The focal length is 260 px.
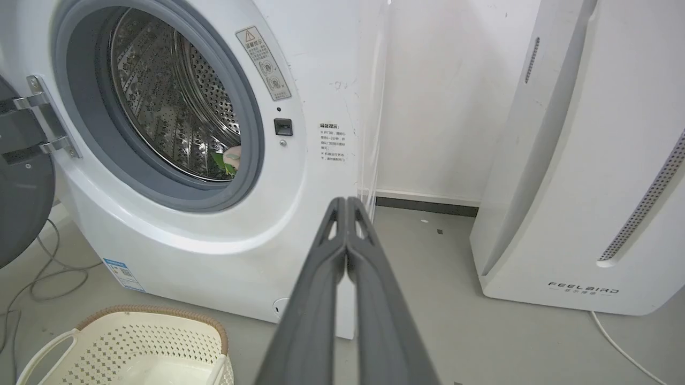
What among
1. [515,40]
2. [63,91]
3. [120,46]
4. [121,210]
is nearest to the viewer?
[63,91]

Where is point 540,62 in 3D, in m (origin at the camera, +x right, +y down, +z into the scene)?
(0.351, -0.228, 0.448)

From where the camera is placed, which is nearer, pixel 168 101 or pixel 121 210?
pixel 121 210

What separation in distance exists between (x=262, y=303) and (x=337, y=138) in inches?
16.48

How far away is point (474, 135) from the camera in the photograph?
30.52 inches

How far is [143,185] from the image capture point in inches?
18.10

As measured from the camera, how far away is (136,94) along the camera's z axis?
51.1 cm

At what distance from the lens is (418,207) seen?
37.32 inches

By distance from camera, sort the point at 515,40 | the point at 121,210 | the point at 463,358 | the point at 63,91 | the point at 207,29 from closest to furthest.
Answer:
1. the point at 207,29
2. the point at 63,91
3. the point at 121,210
4. the point at 463,358
5. the point at 515,40

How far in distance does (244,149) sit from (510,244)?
21.89 inches

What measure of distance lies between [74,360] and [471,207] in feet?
3.476

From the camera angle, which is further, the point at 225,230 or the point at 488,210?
the point at 488,210

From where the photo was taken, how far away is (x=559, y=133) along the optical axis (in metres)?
0.431

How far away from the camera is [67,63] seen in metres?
0.357

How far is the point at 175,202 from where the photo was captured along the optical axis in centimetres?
46.1

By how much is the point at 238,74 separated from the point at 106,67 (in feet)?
1.019

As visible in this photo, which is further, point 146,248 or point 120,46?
point 146,248

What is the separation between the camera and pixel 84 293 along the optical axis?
690mm

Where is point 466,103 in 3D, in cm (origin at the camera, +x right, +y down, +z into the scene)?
(35.3, -25.0, 73.7)

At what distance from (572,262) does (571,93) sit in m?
0.344

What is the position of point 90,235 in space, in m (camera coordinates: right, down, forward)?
(-0.549, 0.094, 0.555)

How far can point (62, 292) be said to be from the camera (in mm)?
692

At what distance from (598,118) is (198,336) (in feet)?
2.522
